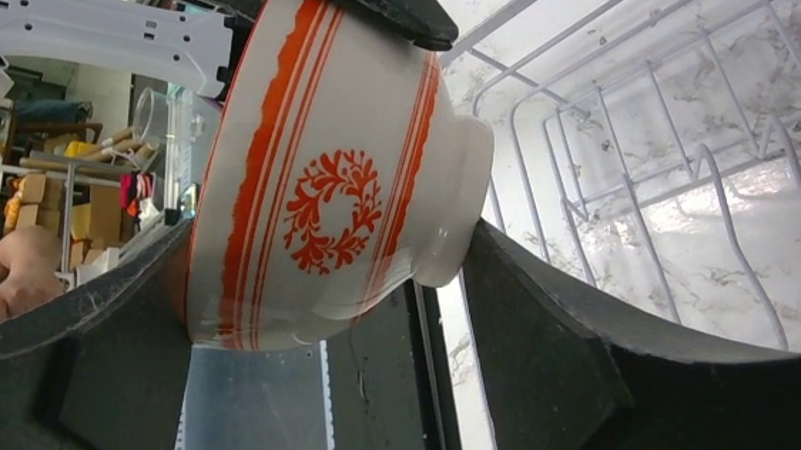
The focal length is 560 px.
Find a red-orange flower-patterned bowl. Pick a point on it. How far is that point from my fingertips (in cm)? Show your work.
Where the fingertips would meet: pixel (335, 233), depth ≈ 14.9 cm
Red-orange flower-patterned bowl: pixel (347, 185), depth ≈ 11.8 cm
Ahead = object depth - fingertip depth = 11.8 - 14.9 = -3.1 cm
Right of the fingertips ≈ 0.3 cm
Down from the fingertips ≈ -1.4 cm
Straight-line distance = √(ahead² + right² + down²) = √((-3.1)² + 0.3² + (-1.4)²) = 3.4 cm
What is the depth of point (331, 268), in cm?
12.2
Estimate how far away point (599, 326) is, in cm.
7.8
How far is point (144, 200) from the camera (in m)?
3.31
